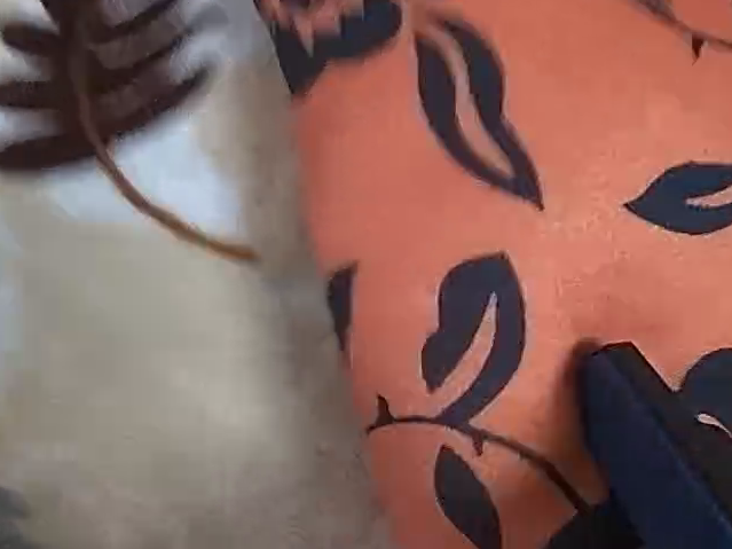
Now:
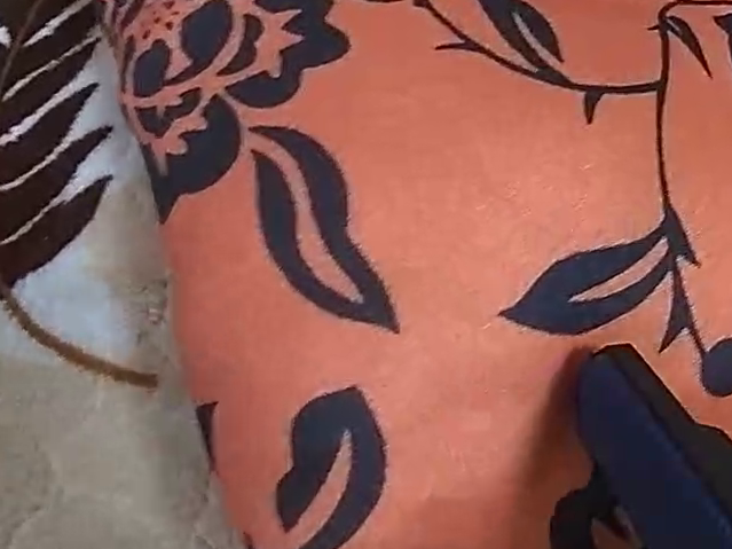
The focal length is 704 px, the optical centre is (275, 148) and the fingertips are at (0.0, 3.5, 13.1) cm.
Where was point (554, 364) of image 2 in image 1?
[672, 258]
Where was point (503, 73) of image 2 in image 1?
[628, 8]
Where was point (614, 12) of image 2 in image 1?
out of view
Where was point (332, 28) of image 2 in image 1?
out of view
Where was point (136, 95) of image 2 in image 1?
out of view
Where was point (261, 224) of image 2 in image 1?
[421, 96]
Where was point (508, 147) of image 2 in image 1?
[633, 68]
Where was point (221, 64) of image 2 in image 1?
out of view
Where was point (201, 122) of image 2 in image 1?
[357, 3]
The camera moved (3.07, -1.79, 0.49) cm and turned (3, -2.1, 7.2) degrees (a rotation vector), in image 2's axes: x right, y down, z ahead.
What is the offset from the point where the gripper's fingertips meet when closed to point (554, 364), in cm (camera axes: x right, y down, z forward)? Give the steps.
In image 1: (672, 258)
Lens distortion: too large to triangulate
Depth by eye ≈ 9.8 cm
Right of the camera ≈ 4.2 cm
Down from the camera ≈ 3.3 cm
Offset = (right, down, depth) - fingertips = (4.2, 3.3, 9.8) - (0.0, 3.5, 13.1) = (4.2, -0.2, -3.3) cm
Between the fingers? maybe
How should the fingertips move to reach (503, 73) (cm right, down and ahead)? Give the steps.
In image 1: (628, 8)
Lens distortion: too large to triangulate
Depth by eye ≈ 12.2 cm
Right of the camera ≈ 4.1 cm
Down from the camera ≈ -1.4 cm
Offset = (right, down, depth) - fingertips = (4.1, -1.4, 12.2) - (0.0, 3.5, 13.1) = (4.1, -4.9, -0.9) cm
Between the fingers? no
